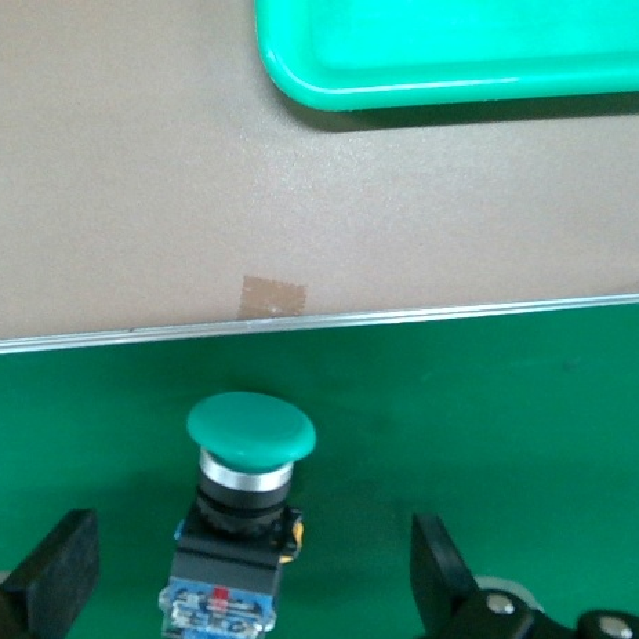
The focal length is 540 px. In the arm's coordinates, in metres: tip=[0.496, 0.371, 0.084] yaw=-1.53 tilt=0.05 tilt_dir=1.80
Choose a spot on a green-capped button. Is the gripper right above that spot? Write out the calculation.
Green-capped button: at (239, 519)
Where the gripper would land: (259, 527)
Error right in the image ~ -0.005 m
Error up in the image ~ 0.005 m
Image right, in the arm's axes = (cos(yaw), sin(yaw)) = (cos(-1.53), sin(-1.53)) = (0.041, -0.999)
Image up, in the arm's axes = (-sin(yaw), cos(yaw)) = (0.999, 0.041)
Move = error right * image right + error up * image up = -0.005 * (0.041, -0.999) + 0.005 * (0.999, 0.041) = (0.005, 0.005) m
Target = tip + move = (0.496, 0.371) + (0.005, 0.005) = (0.501, 0.376) m
Distance to move = sqrt(0.005**2 + 0.005**2) = 0.007 m
Lined up (within 0.02 m)? 0.007 < 0.02, so yes
